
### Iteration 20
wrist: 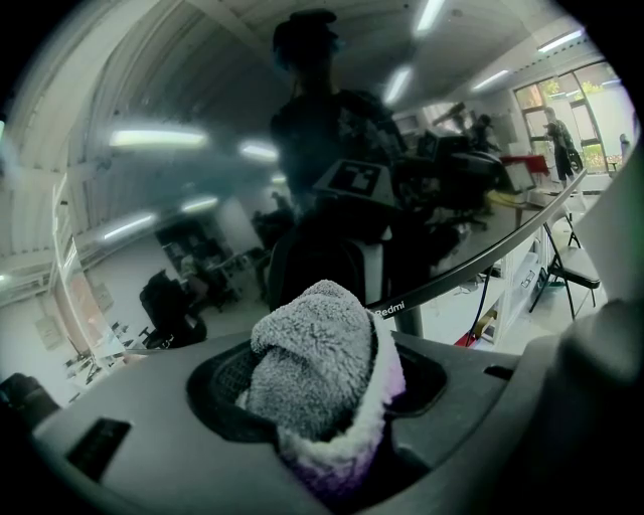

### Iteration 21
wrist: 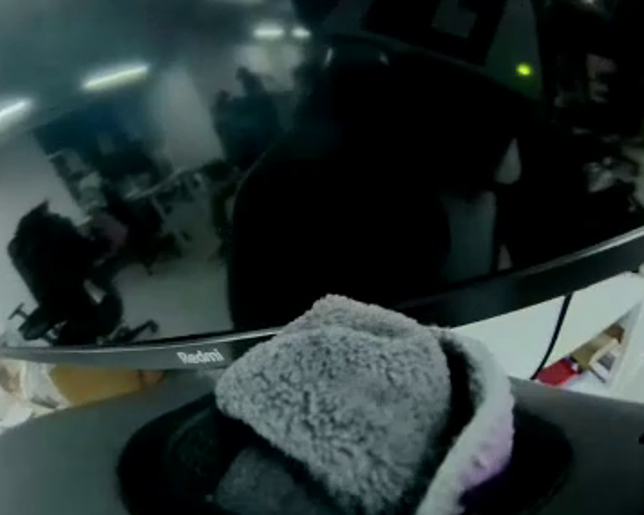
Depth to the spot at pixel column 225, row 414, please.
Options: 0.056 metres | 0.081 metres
0.081 metres
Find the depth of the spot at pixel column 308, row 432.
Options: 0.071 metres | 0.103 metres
0.071 metres
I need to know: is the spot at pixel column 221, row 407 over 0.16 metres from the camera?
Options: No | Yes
No
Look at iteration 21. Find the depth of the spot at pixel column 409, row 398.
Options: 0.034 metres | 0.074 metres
0.074 metres
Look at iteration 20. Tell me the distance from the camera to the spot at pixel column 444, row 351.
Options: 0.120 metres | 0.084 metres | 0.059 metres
0.059 metres
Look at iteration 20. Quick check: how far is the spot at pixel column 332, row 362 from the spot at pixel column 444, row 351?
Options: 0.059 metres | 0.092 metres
0.059 metres
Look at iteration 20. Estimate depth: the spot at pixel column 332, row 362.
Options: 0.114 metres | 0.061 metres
0.061 metres
